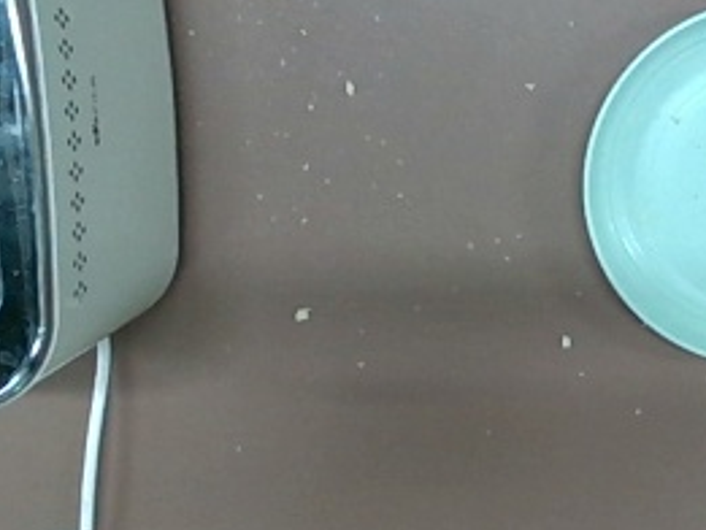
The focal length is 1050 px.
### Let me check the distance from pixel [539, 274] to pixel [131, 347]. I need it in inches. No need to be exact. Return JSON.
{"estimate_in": 10}

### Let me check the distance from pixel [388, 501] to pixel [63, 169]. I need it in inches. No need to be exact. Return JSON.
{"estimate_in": 11}

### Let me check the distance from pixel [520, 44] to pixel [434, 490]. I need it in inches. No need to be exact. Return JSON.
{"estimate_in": 10}

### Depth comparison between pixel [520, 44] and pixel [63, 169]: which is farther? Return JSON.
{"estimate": "pixel [520, 44]"}

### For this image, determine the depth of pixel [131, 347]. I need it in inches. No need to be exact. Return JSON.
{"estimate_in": 25}

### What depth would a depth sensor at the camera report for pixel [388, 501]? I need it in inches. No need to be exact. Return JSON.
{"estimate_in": 25}

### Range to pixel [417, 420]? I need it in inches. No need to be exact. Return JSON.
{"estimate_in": 24}

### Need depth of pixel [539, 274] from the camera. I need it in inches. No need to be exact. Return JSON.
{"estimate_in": 23}

